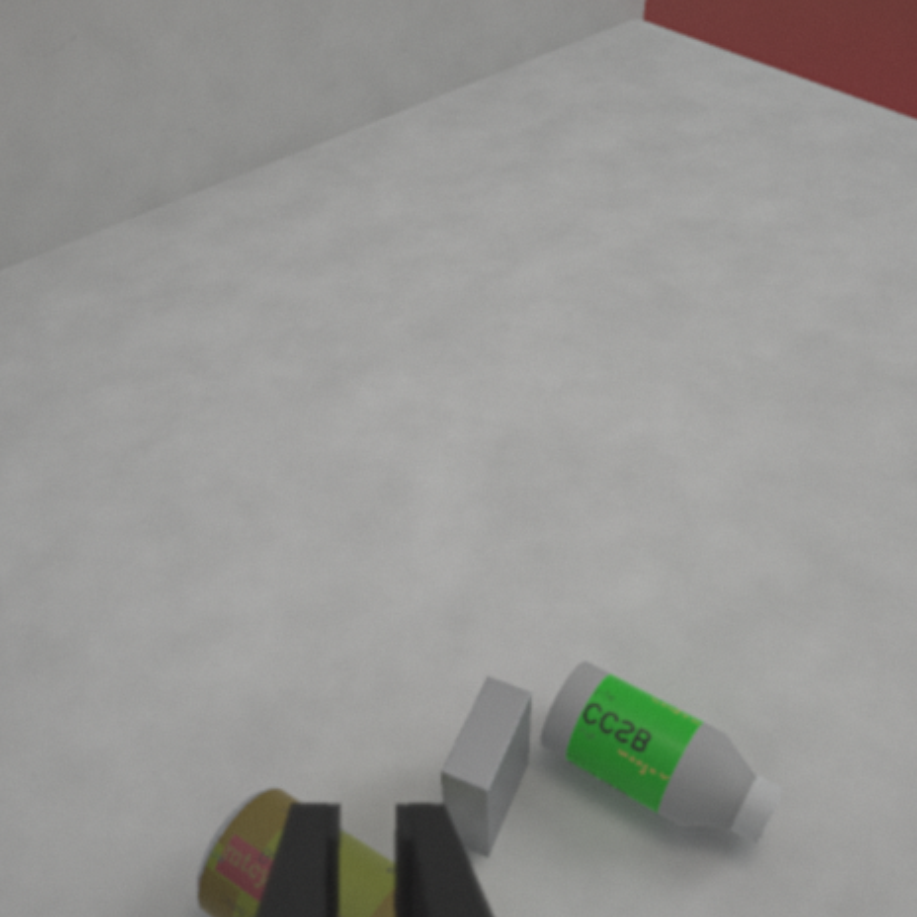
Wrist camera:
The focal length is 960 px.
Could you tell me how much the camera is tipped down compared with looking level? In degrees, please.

44

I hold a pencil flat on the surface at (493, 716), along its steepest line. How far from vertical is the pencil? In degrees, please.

90

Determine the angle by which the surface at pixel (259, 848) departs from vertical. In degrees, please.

84

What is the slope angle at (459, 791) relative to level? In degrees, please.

89

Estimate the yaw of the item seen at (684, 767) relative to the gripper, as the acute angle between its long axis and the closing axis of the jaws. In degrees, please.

38

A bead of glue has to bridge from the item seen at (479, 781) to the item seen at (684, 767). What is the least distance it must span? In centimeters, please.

0.6

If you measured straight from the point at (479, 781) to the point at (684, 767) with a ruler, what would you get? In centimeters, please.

10.3

